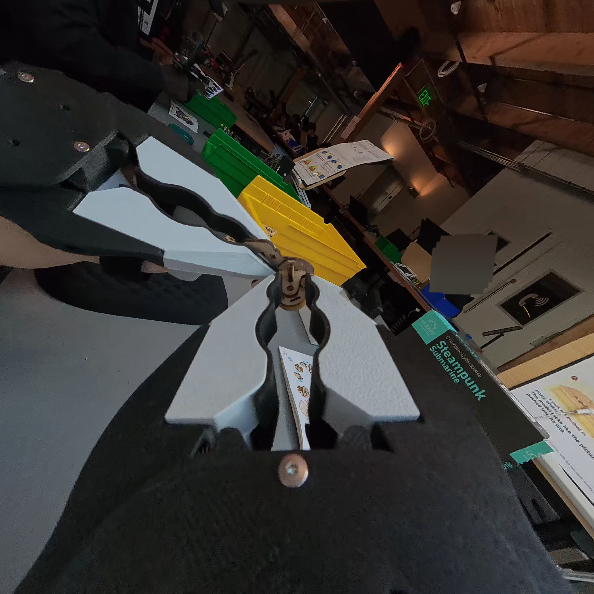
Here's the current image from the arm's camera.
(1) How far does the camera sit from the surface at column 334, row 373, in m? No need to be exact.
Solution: 0.08
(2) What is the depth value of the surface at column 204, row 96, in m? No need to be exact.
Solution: 1.10
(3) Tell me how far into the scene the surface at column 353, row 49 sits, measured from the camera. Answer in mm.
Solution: 4081
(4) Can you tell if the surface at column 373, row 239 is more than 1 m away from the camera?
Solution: yes
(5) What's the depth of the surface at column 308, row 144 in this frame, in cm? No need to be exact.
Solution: 452
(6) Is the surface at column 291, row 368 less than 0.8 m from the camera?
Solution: yes
